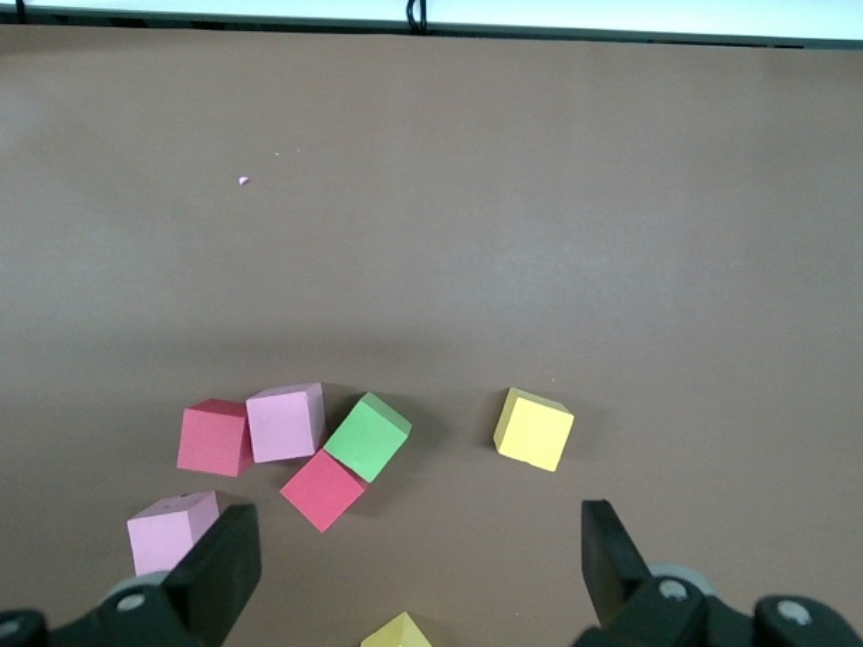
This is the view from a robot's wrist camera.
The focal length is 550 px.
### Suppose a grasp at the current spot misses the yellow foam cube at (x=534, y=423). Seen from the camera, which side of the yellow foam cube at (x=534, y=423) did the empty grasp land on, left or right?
Left

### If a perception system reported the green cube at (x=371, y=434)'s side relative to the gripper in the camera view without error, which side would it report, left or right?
Left

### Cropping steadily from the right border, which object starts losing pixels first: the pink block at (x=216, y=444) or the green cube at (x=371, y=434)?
The green cube

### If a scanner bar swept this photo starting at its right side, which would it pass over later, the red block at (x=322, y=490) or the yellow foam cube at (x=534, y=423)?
The red block

